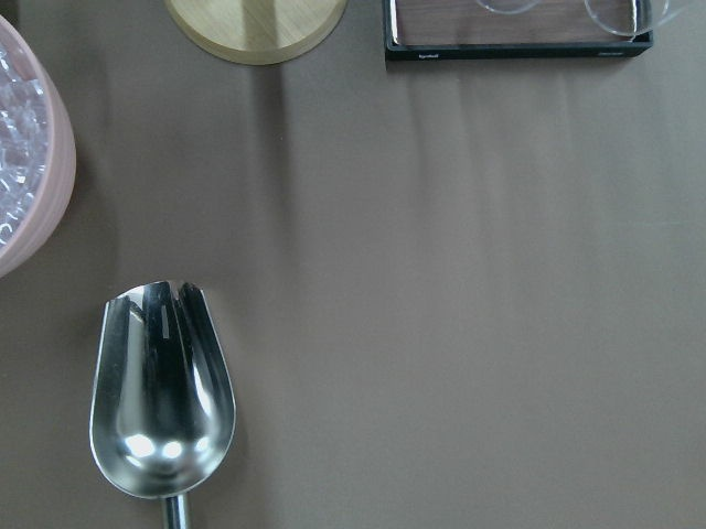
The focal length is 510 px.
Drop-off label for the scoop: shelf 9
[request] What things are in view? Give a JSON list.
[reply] ["metal scoop", "pink bowl", "clear ice-like pieces", "round wooden item", "dark-edged tray", "clear round-rimmed items"]
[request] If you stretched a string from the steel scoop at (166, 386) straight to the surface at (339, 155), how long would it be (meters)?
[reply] Approx. 0.212 meters
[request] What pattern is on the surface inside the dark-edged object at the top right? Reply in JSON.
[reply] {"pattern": "wood grain"}
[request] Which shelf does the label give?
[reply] Shelf 9
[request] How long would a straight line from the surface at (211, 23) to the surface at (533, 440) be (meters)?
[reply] Approx. 0.404 meters
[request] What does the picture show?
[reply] A shiny metal scoop lies on a grey-brown surface near a pink bowl of clear pieces, a round wooden item and a dark-edged tray with clear items on it.
